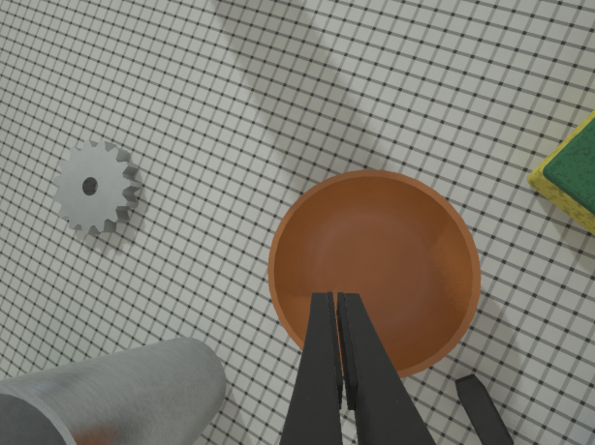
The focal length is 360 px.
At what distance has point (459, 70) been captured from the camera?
0.573 ft

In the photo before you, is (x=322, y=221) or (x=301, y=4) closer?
(x=322, y=221)

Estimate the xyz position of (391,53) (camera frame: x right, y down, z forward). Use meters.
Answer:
(0.048, -0.086, 0.184)

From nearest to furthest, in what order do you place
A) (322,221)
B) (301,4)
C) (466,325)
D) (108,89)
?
(466,325), (322,221), (301,4), (108,89)

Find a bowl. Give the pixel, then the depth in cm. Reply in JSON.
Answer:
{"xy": [380, 261], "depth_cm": 17.6}

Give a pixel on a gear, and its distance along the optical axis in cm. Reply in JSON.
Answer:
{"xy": [83, 186], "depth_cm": 22.1}

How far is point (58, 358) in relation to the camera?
0.230 metres

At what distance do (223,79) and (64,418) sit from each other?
6.89 inches

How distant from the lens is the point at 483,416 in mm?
159

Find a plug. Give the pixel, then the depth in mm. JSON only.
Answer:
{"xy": [484, 415], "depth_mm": 159}

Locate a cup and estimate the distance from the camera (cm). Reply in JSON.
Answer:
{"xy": [111, 401], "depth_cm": 12.3}

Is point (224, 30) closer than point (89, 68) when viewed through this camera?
Yes

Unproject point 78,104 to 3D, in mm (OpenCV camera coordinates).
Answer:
(-142, -77, 237)

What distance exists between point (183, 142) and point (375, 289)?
0.450ft

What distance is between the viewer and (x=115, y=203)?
0.213 meters

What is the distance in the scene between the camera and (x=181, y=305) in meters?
0.209

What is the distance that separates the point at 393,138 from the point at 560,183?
0.073 m

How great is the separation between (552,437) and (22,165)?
337 millimetres

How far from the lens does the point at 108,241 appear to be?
22.5cm

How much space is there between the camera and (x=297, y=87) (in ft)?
0.645

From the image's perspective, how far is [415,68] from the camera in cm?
18.0
